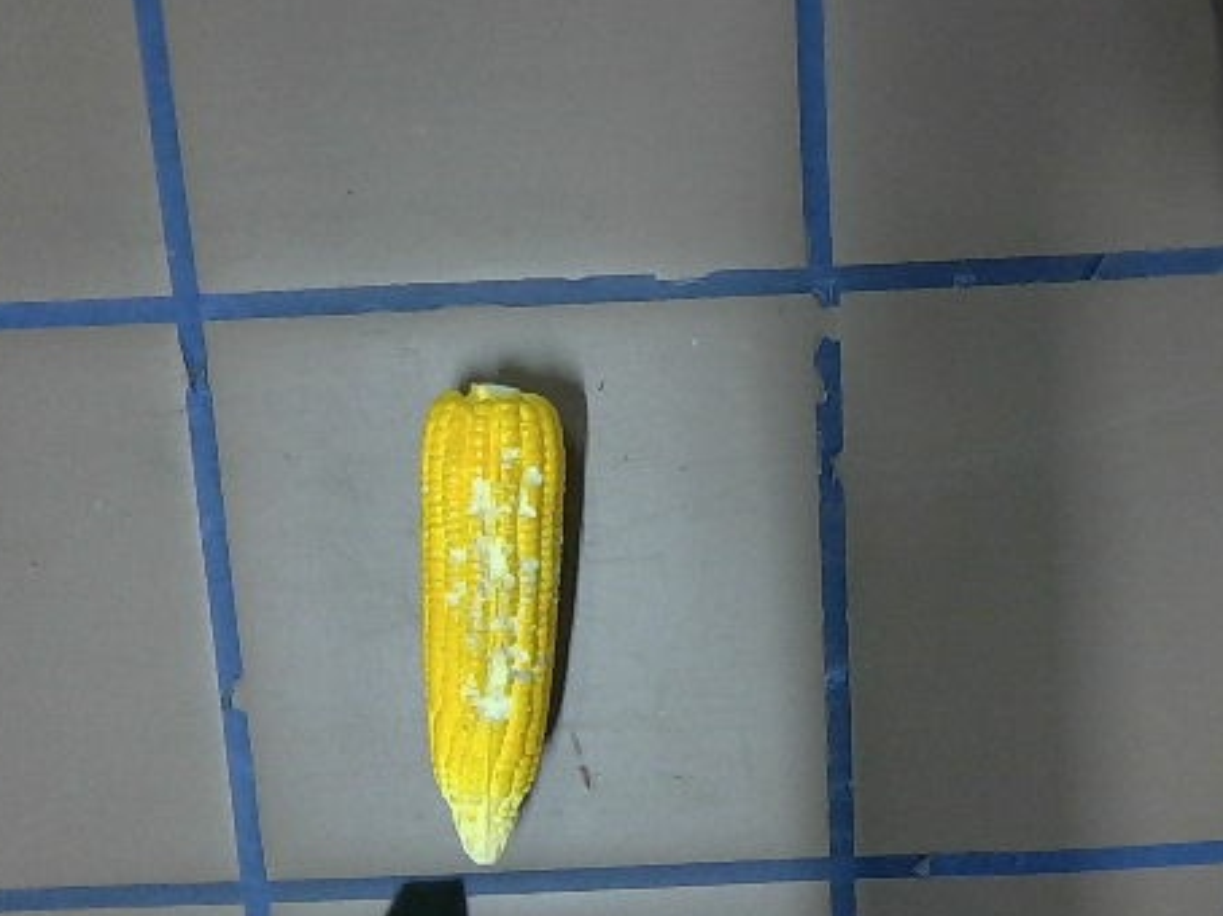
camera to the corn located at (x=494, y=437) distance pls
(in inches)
Estimated at 17.2 inches.
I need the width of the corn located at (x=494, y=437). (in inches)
I'd put it at 1.9 inches.
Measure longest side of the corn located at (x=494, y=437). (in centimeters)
Best guess, 18.4 centimeters.
